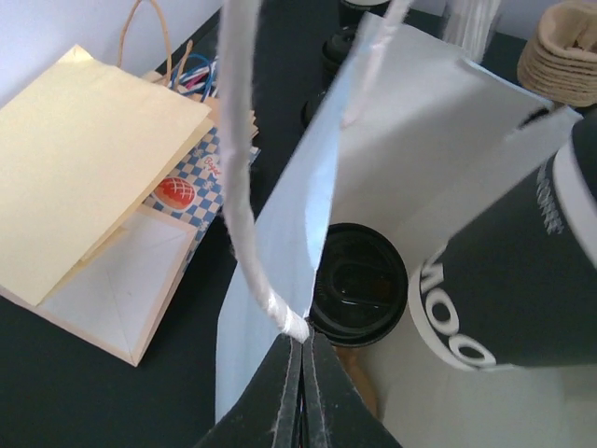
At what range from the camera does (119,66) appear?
0.526 metres

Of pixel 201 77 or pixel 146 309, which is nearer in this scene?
pixel 146 309

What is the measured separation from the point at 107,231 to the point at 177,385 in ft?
0.540

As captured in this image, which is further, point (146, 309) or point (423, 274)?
point (146, 309)

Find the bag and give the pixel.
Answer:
(281, 234)

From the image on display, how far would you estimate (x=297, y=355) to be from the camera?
79mm

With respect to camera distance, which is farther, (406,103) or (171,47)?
(171,47)

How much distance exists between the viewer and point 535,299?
0.123 meters

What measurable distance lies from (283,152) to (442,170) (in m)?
0.268

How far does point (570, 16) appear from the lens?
446mm

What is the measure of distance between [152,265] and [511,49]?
0.597 m

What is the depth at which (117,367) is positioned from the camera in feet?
1.201

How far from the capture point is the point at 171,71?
1.859 feet

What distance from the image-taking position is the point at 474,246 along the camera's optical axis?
14.8 centimetres

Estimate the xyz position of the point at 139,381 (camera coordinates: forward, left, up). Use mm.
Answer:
(359, 158, -153)

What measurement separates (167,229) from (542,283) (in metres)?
0.343

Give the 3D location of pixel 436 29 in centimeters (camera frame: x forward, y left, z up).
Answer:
(58.5, -22.0, 31.8)

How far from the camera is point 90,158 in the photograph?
0.389m
